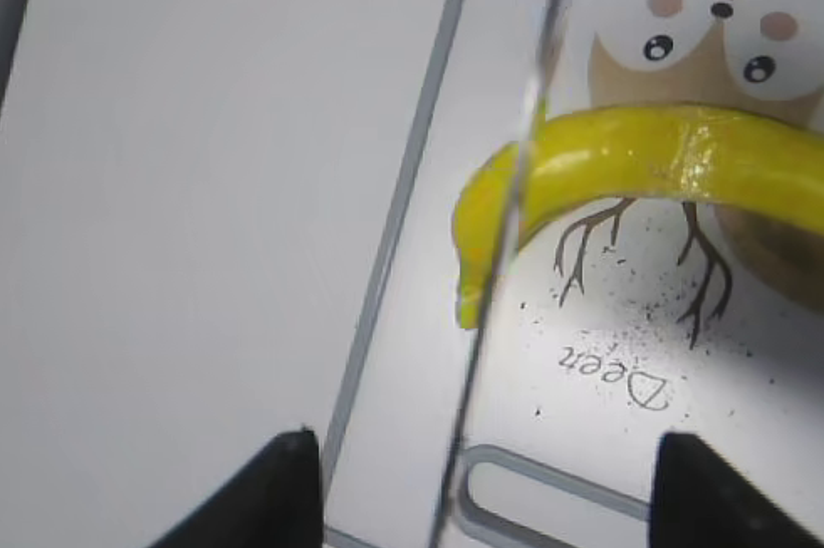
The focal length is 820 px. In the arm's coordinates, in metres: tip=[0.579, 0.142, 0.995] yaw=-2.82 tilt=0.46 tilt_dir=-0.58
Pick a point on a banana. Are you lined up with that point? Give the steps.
Banana: at (717, 176)
Where the gripper would land: (635, 358)
Gap right in the picture ≈ 0.030 m
Gap up in the picture ≈ 0.068 m
Picture right, in the arm's axes = (cos(yaw), sin(yaw)) = (cos(-2.82), sin(-2.82)) = (-0.949, -0.316)
Picture up, in the arm's axes = (-sin(yaw), cos(yaw)) = (0.316, -0.949)
Move = gap right × picture right + gap up × picture up = 0.030 × (-0.949, -0.316) + 0.068 × (0.316, -0.949) = (-0.007, -0.074) m
New position = tip + move = (0.579, 0.142) + (-0.007, -0.074) = (0.572, 0.068) m
Length of the move = √((-0.007)² + (-0.074)²) = 0.074 m
Lined up (within 0.02 m)? 0.074 ≥ 0.02, so no
